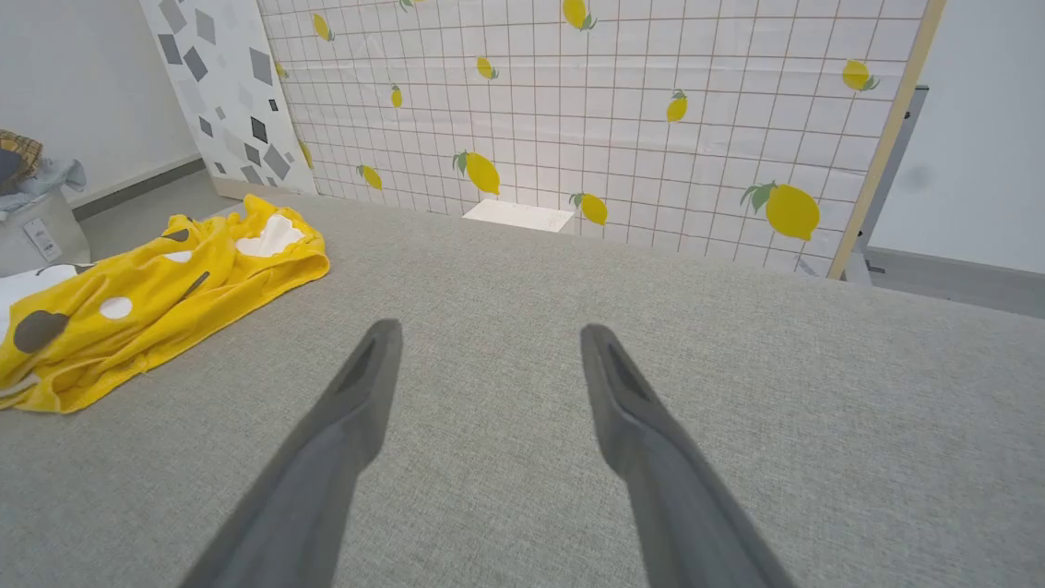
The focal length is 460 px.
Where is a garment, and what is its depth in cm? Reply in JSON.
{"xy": [57, 330], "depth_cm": 27.7}
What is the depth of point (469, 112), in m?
0.925
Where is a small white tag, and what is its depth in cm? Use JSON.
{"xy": [37, 231], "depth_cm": 113.4}
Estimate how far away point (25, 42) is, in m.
1.315
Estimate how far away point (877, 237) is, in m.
0.841
